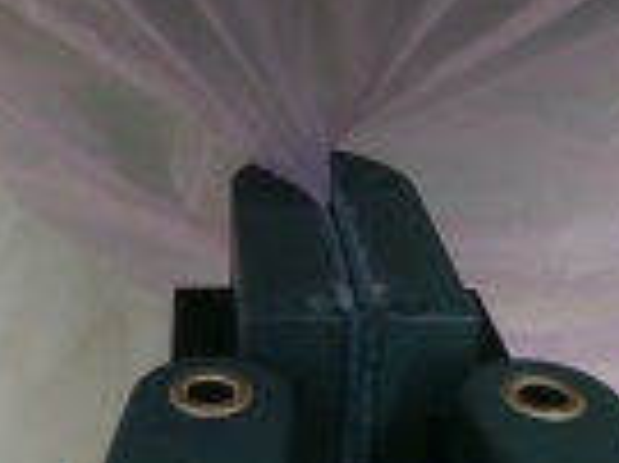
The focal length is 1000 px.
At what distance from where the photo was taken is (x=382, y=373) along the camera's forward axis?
8.3 cm

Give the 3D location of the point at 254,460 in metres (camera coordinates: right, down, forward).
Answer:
(-0.004, 0.015, 0.067)

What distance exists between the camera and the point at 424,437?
8.4 centimetres

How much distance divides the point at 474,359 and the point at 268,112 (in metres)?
0.048

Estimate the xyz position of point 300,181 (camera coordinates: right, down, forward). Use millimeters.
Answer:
(-1, -6, 120)

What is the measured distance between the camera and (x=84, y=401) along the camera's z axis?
0.685 ft

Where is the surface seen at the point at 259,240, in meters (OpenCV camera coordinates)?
(-0.005, 0.001, 0.095)

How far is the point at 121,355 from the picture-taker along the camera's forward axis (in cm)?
21.3

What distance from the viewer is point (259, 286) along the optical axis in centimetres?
8.7

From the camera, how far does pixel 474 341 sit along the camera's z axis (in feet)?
0.271

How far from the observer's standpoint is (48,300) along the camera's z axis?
0.216 metres

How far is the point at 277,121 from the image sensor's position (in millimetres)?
121

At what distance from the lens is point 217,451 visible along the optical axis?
0.068 metres
